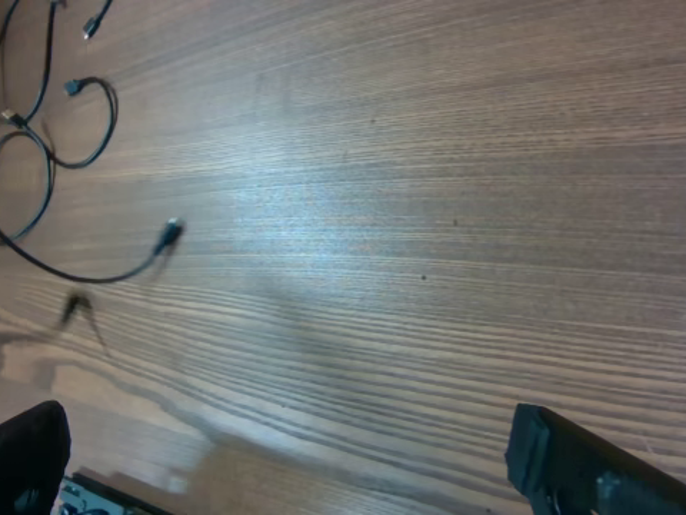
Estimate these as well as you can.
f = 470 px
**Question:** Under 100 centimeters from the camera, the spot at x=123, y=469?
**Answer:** yes

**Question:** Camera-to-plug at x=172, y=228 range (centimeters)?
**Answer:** approx. 49.1 centimeters

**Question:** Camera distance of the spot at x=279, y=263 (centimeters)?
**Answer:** approx. 42.8 centimeters

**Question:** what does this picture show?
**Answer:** it shows some dark cables on a wood-grain surface, with black gripper fingers at the bottom corners.

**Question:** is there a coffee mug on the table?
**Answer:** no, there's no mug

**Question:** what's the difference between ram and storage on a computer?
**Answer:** ram holds data temporarily while programs run, while storage keeps files even when the power is off.

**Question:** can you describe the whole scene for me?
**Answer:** it's a view looking down at a brown wood-grain surface with a soft patch of light reflecting off it. a few dark cables with connectors on their ends are bunched at the upper left. two black gripper fingers poke in at the bottom corners, and part of something with a black edge shows at the bottom left.

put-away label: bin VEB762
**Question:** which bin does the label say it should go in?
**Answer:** it should go in bin VEB762.

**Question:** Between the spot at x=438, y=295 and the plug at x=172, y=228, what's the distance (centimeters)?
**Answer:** approx. 29.4 centimeters

